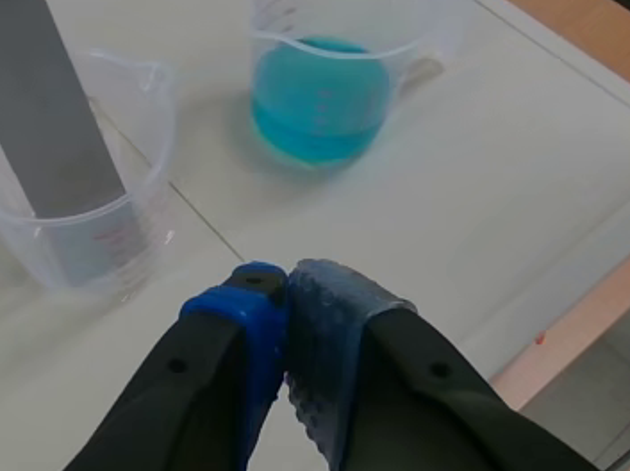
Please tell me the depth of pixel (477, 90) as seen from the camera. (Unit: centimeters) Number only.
44.7
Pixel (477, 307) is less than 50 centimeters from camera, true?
Yep
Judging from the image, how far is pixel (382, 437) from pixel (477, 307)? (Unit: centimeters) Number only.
27.1
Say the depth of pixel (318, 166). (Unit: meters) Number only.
0.397
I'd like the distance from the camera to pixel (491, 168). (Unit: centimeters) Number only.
41.2
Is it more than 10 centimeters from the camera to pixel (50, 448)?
Yep
